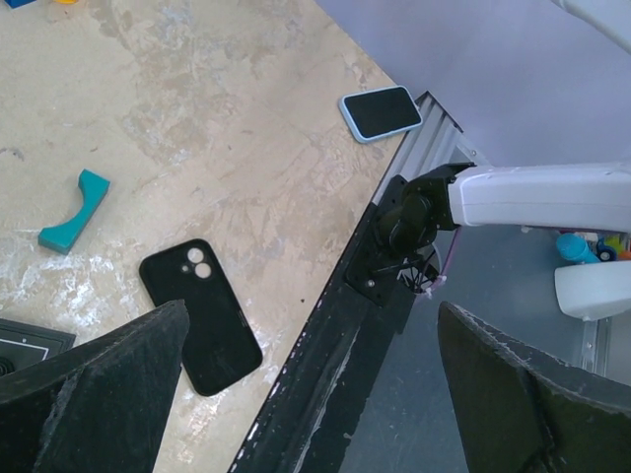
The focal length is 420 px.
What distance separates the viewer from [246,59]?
0.566m

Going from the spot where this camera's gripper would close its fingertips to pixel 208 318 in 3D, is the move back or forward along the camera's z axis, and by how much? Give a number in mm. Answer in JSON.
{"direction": "forward", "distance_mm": 290}

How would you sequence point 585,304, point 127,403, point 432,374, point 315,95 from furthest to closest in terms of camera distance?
point 585,304, point 315,95, point 432,374, point 127,403

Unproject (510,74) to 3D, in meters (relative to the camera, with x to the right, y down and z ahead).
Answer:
(0.303, -0.252, 0.643)

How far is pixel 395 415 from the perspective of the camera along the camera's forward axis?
20.24 inches

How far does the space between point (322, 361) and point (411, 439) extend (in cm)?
15.6

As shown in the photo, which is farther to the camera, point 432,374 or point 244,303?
point 432,374

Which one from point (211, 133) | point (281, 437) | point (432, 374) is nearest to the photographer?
point (281, 437)

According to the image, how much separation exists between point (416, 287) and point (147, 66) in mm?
437

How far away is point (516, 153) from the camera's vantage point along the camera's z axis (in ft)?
2.422

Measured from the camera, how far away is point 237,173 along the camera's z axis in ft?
1.672

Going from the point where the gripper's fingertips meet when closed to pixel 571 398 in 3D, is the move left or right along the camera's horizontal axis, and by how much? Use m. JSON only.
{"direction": "right", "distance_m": 0.042}

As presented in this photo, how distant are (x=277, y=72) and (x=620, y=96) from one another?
492 millimetres

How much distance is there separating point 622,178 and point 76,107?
0.510 metres

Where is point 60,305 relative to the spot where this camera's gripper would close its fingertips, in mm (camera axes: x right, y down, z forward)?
(-224, 36, 233)

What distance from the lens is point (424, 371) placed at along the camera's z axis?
1.824 feet

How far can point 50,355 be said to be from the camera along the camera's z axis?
35.1 cm

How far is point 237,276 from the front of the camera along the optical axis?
473 mm

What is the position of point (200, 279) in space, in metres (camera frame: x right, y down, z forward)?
(-0.119, 0.045, 0.446)

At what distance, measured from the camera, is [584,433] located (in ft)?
0.197

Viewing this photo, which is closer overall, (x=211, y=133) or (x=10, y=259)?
(x=10, y=259)

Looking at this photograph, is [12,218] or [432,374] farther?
[432,374]

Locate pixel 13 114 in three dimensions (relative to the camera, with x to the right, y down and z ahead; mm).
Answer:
(-283, -114, 407)

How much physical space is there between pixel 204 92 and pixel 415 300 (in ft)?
1.265

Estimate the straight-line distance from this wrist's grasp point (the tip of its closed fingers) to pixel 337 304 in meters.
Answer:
0.378

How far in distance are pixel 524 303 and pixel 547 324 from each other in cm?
6.9

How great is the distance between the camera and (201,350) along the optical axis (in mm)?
425
